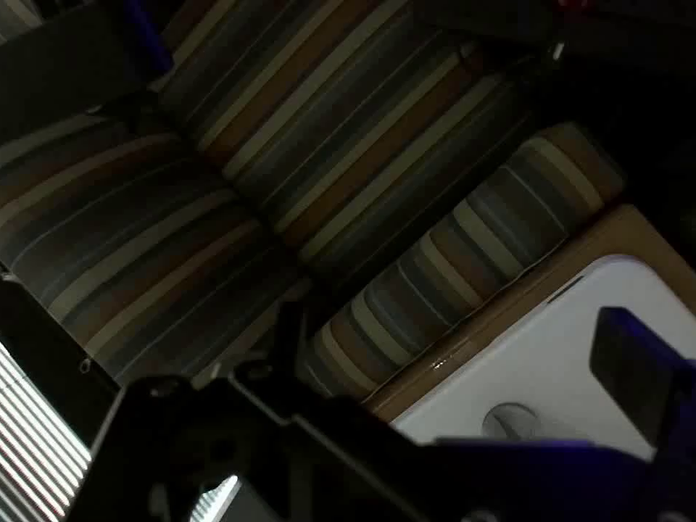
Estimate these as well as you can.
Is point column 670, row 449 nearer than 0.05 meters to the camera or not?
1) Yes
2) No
2
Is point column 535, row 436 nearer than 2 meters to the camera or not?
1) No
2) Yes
2
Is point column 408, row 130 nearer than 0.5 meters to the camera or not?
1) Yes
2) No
2
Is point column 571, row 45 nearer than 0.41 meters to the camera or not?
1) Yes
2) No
2
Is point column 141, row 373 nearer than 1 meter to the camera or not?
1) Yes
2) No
1
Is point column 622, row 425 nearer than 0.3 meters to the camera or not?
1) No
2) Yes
1
